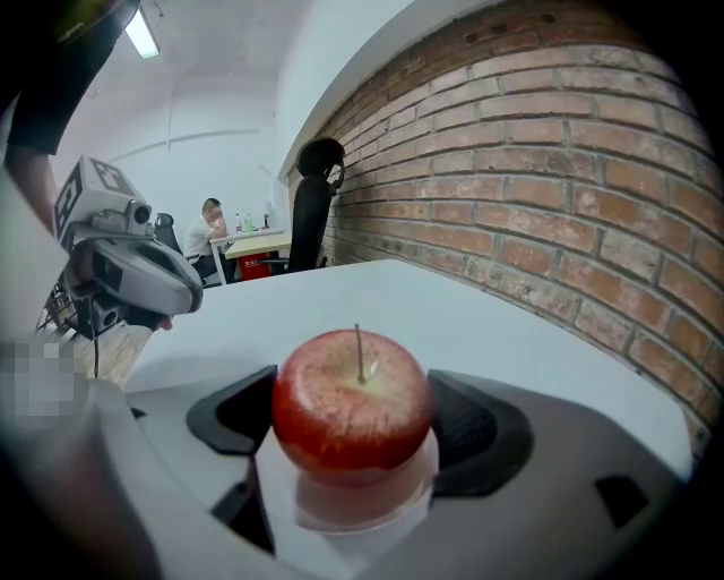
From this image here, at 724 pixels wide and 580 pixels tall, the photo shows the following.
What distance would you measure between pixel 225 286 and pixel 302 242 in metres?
0.271

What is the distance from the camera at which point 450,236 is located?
0.378 metres

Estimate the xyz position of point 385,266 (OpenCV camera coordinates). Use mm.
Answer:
(75, -61, 481)

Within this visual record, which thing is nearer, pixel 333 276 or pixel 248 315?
pixel 248 315

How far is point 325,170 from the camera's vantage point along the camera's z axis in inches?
23.72

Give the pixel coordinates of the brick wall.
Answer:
(544, 170)

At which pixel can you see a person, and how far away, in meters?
(210,230), 1.319 meters

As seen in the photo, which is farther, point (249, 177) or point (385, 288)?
point (249, 177)

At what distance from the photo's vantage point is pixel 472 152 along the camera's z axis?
0.895ft

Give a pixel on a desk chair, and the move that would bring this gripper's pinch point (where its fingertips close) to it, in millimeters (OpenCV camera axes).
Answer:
(312,199), offset (-136, -327, 383)

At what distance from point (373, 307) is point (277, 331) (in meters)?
0.154

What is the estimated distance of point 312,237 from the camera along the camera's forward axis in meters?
0.584

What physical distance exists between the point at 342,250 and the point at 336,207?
0.241m

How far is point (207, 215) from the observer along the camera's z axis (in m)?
1.289

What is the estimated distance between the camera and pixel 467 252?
34.9 cm

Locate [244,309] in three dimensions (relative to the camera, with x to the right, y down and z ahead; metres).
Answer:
(-0.194, 0.037, 0.261)

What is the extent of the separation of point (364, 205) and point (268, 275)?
1.578 meters

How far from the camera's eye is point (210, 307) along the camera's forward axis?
26.2 centimetres

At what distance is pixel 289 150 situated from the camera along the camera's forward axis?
1.068 m
